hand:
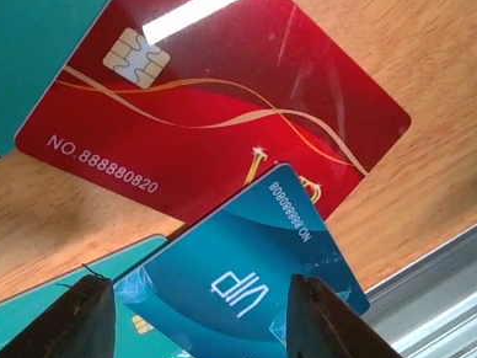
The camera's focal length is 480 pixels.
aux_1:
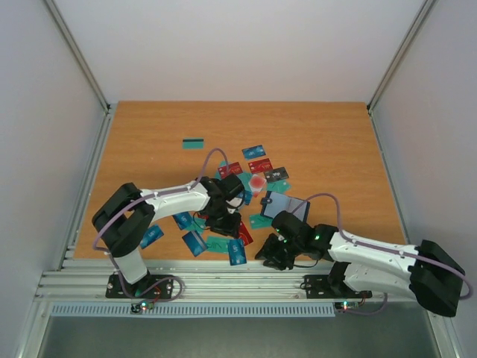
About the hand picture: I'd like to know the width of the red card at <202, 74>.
54 mm
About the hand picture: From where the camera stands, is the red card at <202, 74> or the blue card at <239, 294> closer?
The red card
